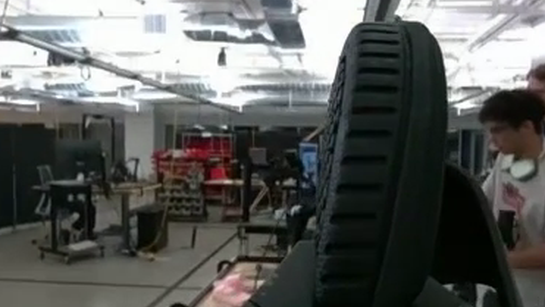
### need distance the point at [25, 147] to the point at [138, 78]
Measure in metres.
1.67 m

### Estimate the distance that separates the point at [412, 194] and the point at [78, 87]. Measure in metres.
6.43 m

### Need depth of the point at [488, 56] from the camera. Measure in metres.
5.08 m

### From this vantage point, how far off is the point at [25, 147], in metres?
6.09 m

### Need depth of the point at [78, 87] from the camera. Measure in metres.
6.01 m

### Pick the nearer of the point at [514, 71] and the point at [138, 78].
The point at [514, 71]

